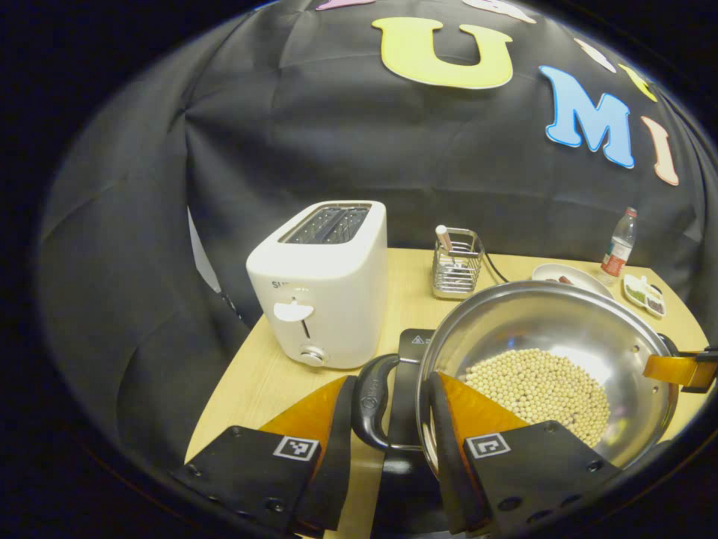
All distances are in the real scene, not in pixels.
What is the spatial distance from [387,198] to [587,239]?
58.6cm

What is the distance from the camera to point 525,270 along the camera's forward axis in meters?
0.46

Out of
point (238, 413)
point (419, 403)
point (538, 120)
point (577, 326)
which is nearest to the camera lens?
point (419, 403)

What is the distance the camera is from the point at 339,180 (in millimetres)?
487

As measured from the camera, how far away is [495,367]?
19.1 cm

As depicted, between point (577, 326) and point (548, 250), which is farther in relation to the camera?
point (548, 250)

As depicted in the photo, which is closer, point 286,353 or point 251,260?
point 251,260

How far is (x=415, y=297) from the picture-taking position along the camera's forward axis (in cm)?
41.2

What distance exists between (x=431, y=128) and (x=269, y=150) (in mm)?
353

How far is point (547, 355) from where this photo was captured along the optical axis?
0.19 m

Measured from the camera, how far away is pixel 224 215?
554 mm

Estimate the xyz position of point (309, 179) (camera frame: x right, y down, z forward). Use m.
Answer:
(-0.116, -0.227, 0.492)

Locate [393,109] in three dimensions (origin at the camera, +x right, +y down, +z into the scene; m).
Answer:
(0.055, -0.368, 0.378)

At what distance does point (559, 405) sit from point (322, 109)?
0.65 meters

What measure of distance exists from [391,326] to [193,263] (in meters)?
0.53

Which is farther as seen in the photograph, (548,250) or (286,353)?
(548,250)

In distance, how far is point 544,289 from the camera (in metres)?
0.20

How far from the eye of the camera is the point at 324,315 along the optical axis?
8.60 inches

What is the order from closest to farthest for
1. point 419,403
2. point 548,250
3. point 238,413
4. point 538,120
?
point 419,403
point 238,413
point 538,120
point 548,250

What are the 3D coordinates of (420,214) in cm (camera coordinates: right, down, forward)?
(13.7, -14.2, 51.3)

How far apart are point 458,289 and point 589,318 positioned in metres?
0.24

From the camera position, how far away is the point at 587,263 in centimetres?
44.4

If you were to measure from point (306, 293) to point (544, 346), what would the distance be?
10.58 inches
